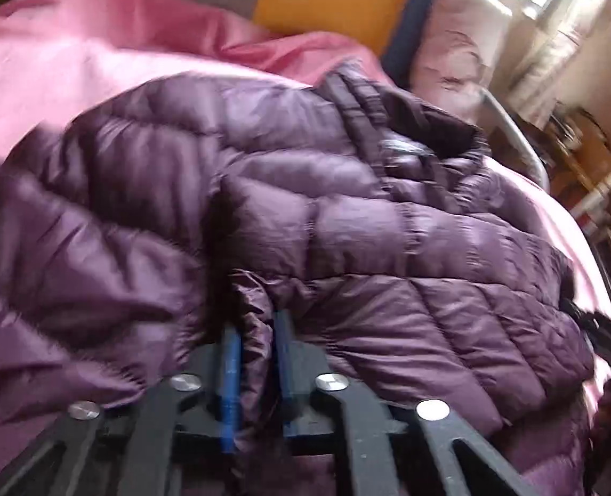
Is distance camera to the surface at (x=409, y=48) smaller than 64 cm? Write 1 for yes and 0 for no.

0

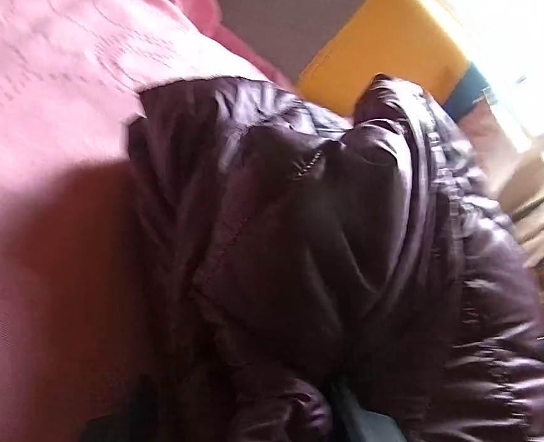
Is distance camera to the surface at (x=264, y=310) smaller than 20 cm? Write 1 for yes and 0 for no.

1

